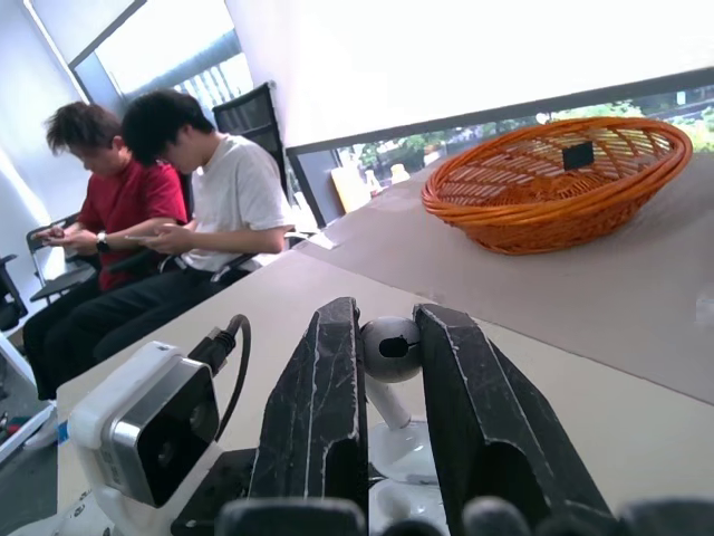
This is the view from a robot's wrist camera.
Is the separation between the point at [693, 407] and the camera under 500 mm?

Yes.

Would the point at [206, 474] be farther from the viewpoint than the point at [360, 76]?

No.

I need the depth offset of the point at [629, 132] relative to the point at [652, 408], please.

212 mm.

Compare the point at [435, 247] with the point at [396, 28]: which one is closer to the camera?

The point at [435, 247].

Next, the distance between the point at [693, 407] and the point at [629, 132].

338 mm.

